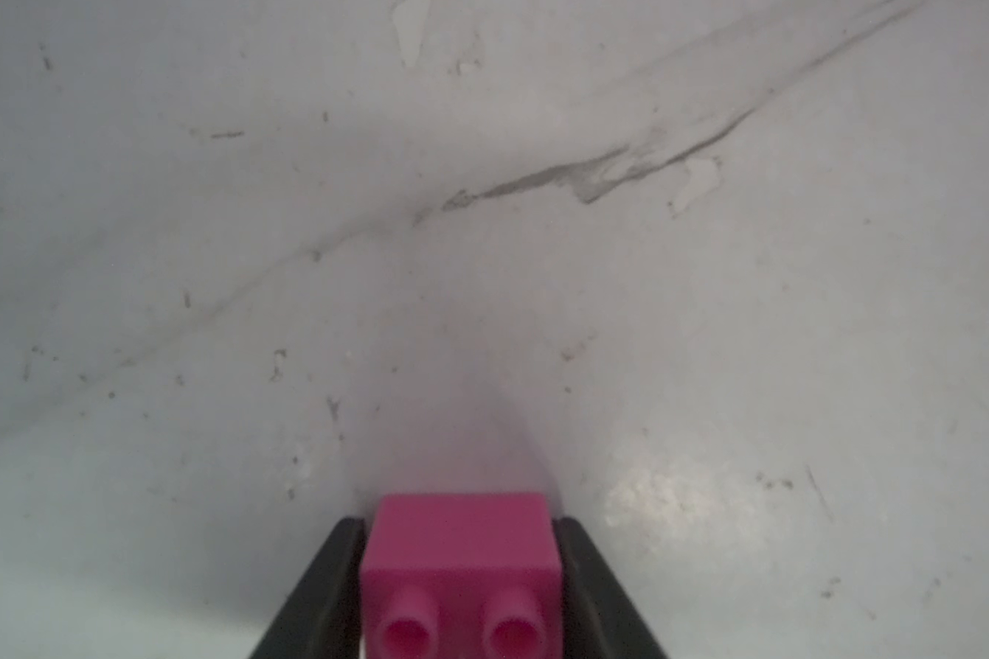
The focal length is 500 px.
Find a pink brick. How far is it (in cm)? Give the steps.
Position in the image: (462, 572)
Edges: (361, 605), (561, 604)
Size in pixels = √((561 − 361)² + (605 − 604)²) = 200 px
Physical size ≈ 3.0 cm
Distance = focal length × physical size / size in pixels = 500 × 3.0 / 200 = 7.5 cm
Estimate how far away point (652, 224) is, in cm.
8.8
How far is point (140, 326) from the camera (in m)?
0.091
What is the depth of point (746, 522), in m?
0.095
